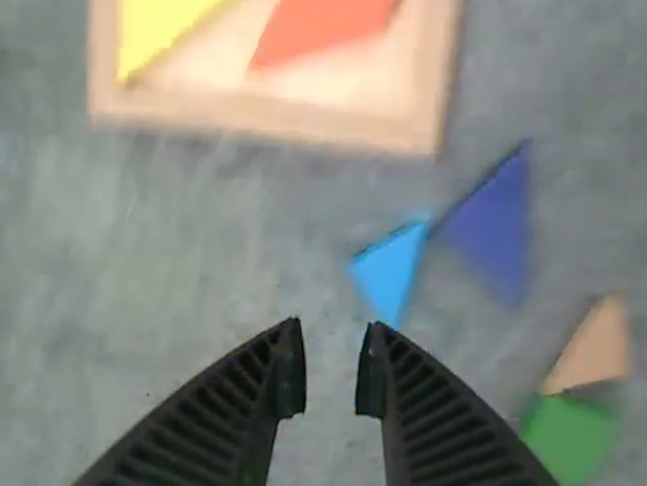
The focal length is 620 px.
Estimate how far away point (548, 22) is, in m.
0.221
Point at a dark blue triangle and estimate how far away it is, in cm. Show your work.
Position in the image: (494, 228)
Opposite edges: (442, 223), (528, 223)
Size in the image = 528 - 442 = 86 px
Physical size ≈ 3.2 cm
Distance = focal length × physical size / size in the image = 620 × 3.2 / 86 = 23.1 cm
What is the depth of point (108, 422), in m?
0.260
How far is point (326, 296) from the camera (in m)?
0.246
